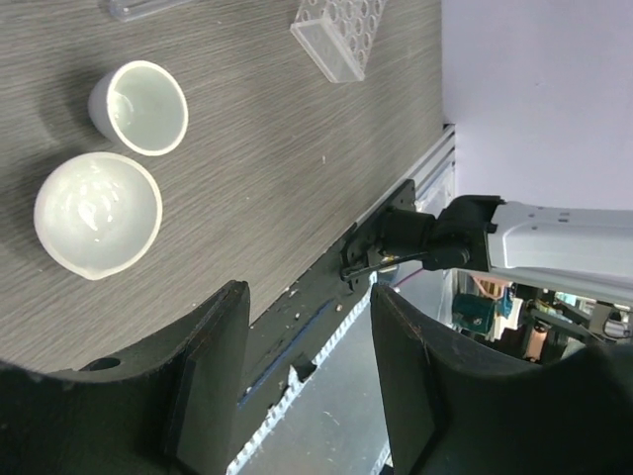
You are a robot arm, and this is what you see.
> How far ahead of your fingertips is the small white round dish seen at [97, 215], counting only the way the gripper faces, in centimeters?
6.3 cm
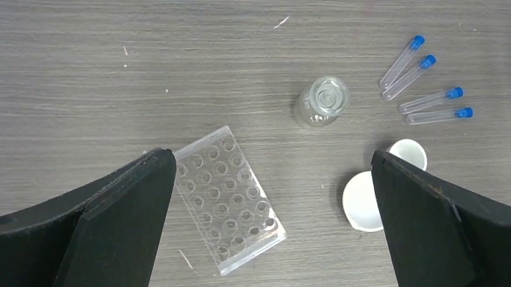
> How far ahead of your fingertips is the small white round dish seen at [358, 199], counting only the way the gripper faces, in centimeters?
9.1 cm
